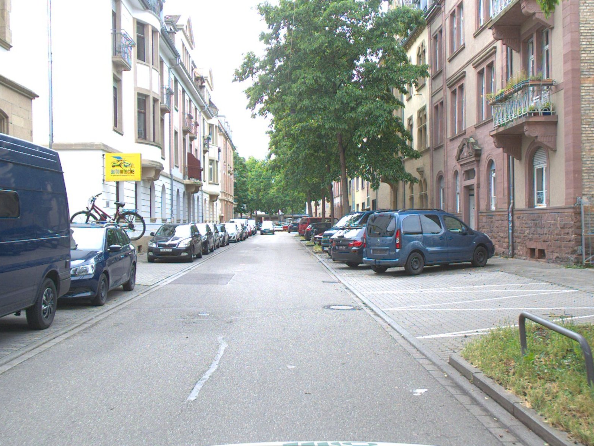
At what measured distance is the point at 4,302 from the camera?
7232 millimetres

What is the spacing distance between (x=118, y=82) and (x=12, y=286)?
19.5 meters

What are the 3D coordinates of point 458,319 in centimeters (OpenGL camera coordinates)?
(261, -148, -969)

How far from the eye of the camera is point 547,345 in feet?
21.3

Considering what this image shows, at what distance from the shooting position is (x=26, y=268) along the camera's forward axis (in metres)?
7.78

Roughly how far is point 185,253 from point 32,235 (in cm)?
1503

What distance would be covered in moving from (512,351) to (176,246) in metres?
17.9

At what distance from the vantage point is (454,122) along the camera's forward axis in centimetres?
2860

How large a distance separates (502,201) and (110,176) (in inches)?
577

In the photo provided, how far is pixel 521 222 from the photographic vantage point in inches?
821

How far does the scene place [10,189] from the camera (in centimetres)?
743

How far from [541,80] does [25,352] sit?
17.7 m

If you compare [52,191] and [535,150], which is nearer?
[52,191]

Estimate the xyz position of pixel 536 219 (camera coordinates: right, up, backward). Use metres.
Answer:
(7.86, 0.10, -19.69)

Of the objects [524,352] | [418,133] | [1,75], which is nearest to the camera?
[524,352]

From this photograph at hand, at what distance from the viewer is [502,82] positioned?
22.0 m

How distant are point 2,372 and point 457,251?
1416cm

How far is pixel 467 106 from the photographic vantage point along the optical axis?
85.4ft

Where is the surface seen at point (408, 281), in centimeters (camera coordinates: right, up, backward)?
(298, -148, -1600)

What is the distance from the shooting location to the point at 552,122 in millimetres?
18136

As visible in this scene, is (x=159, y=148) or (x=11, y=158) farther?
(x=159, y=148)

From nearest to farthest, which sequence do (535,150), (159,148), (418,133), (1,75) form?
(1,75)
(535,150)
(159,148)
(418,133)
